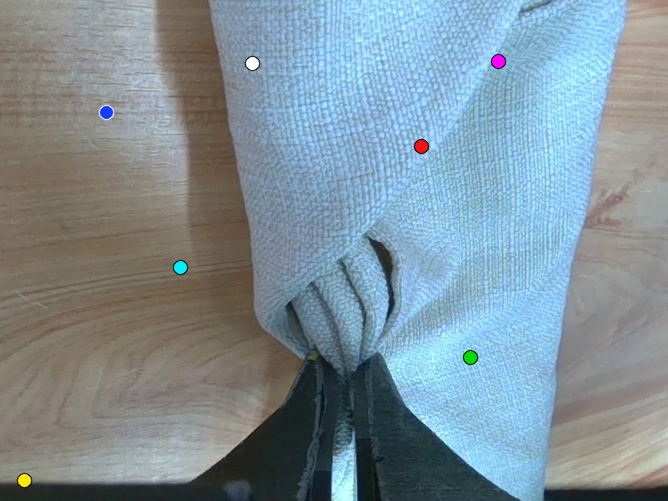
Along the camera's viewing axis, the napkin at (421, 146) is 122 mm out.
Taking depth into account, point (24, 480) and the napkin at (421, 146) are 102 mm apart.
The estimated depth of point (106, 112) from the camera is 109 mm.
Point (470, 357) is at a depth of 157 mm.
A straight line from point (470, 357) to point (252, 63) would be 88 mm long.
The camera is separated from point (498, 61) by 132 mm.
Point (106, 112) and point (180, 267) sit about 33 mm from each other.
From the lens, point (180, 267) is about 127 mm away.
